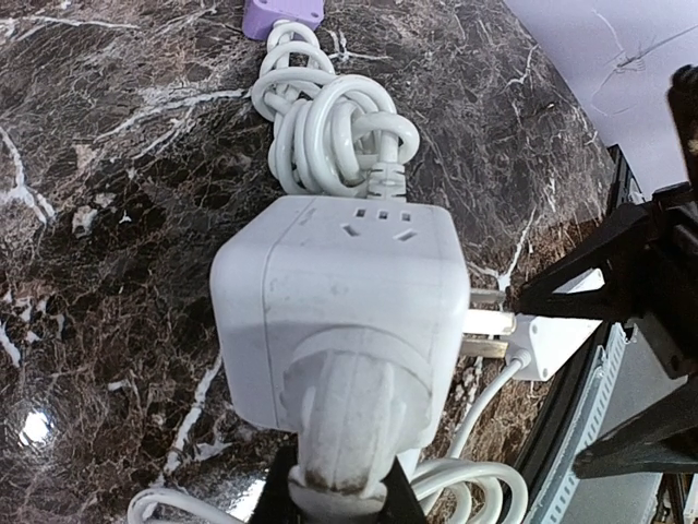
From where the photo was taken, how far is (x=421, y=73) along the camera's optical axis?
0.291 meters

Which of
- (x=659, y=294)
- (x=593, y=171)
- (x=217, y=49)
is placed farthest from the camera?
(x=593, y=171)

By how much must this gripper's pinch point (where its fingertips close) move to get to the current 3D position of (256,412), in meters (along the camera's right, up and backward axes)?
(-0.025, 0.014, -0.002)

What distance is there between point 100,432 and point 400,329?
15.7cm

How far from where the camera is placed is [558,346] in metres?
0.254

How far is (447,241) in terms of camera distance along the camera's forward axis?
8.8cm

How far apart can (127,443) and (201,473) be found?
3.9 cm

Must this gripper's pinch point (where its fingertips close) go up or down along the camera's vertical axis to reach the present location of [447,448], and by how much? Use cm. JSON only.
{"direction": "down", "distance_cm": 7.1}

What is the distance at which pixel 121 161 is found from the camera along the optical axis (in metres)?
0.169

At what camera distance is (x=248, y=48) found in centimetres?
21.7

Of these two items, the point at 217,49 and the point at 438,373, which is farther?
the point at 217,49

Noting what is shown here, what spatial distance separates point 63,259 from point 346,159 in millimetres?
141

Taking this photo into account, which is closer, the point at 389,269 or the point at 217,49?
the point at 389,269

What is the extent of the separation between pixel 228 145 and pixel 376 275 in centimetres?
15.8

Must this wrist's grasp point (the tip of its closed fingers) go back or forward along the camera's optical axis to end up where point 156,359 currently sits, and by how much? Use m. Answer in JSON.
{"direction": "forward", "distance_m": 0.069}

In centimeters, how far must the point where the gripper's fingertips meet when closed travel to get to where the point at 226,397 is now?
10.0

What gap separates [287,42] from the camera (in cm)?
19.3

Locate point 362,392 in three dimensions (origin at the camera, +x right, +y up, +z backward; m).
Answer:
(0.004, -0.023, -0.063)

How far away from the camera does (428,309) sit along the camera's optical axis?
7.2cm

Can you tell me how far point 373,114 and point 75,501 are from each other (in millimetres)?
224

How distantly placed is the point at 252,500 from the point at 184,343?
0.090 meters

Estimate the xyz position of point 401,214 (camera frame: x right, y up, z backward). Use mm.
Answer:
(18, 14, -104)

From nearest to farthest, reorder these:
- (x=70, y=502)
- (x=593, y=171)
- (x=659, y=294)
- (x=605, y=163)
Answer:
(x=70, y=502)
(x=659, y=294)
(x=593, y=171)
(x=605, y=163)

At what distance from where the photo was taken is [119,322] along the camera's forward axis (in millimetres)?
156

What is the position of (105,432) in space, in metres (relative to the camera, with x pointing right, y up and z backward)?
(-0.111, -0.080, -0.141)

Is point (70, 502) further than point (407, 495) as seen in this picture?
Yes

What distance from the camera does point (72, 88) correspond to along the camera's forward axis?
16.0cm
